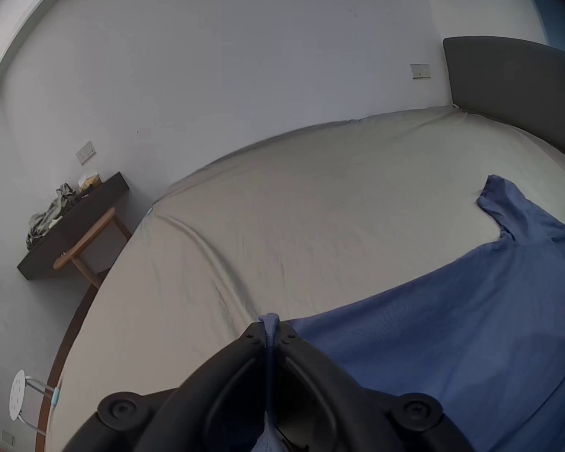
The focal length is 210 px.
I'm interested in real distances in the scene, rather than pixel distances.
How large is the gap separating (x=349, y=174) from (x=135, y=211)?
4.529ft

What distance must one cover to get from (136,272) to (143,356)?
0.300 metres

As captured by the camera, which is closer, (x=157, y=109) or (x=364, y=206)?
(x=364, y=206)

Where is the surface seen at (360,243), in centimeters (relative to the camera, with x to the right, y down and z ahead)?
(13.4, 3.0, 34.5)

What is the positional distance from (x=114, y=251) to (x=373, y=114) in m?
2.119

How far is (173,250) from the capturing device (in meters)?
0.513

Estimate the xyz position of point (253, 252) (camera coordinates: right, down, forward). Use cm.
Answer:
(-5.7, 5.3, 40.9)

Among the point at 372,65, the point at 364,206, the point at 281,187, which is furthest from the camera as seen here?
the point at 372,65

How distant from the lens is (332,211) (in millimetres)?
441

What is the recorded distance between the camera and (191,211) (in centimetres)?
68.3

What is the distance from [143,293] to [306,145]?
0.825 m

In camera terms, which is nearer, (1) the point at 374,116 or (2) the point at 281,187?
(2) the point at 281,187

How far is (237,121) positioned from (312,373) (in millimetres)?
1181

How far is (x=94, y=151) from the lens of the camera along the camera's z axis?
93.8 centimetres

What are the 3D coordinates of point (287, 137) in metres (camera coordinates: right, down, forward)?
(0.033, -0.488, 1.093)

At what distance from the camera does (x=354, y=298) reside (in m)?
0.267

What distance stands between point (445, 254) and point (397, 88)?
1.226m

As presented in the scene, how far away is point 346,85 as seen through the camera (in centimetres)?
97.9

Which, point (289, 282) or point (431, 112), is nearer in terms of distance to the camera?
point (289, 282)

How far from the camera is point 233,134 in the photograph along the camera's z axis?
1.072 meters

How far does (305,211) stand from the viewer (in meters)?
0.470

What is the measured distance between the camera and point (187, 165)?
1.124 metres

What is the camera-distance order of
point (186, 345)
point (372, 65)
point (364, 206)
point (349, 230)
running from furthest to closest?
point (372, 65) → point (364, 206) → point (349, 230) → point (186, 345)
